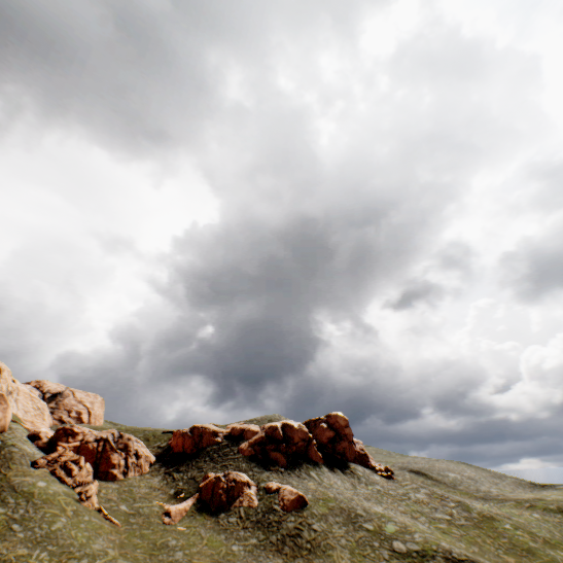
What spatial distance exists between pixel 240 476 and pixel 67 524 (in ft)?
56.3

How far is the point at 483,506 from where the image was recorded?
148 feet

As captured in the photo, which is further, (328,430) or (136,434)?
(136,434)

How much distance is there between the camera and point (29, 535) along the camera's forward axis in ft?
77.8

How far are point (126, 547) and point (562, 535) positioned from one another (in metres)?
49.1

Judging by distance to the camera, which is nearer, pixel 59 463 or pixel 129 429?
pixel 59 463

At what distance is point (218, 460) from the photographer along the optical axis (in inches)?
1708

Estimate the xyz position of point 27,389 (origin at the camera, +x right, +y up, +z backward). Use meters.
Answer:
(-49.33, -21.53, -63.00)

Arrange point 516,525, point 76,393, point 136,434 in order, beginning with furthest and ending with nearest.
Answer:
point 76,393, point 136,434, point 516,525

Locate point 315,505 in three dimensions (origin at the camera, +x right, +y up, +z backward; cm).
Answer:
(356, -2401, -3434)

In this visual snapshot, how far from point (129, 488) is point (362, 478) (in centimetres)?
3095

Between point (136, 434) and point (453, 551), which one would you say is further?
point (136, 434)

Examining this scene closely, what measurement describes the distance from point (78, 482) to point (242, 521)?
16.9 m

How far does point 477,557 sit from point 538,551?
9611 millimetres

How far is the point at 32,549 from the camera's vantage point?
2275 centimetres

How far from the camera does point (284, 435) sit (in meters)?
46.7

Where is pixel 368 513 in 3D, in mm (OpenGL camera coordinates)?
(9427, -25351, -35172)

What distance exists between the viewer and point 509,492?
60.9m

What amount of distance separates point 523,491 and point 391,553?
56.1m

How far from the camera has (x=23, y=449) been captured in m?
34.7

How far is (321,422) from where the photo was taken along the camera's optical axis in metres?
54.8

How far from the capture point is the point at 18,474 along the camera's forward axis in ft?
96.8

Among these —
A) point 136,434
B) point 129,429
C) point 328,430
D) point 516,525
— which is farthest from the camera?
point 129,429
